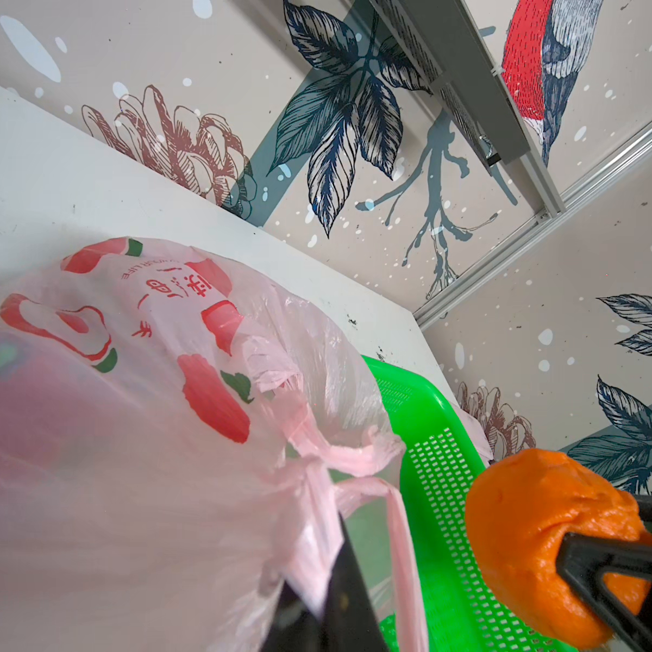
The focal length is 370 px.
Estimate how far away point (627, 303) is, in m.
0.735
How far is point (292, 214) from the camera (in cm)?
69.5
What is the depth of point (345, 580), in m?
0.070
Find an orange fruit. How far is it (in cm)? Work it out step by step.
Pixel: (536, 496)
Endpoints: (510, 609), (595, 474)
Span in pixels = √((595 - 510)² + (609 - 474)²) = 160 px
Actual span ≈ 6.8 cm
Distance from the camera = focal length · actual span / span in pixels = 370 · 6.8 / 160 = 15.7 cm
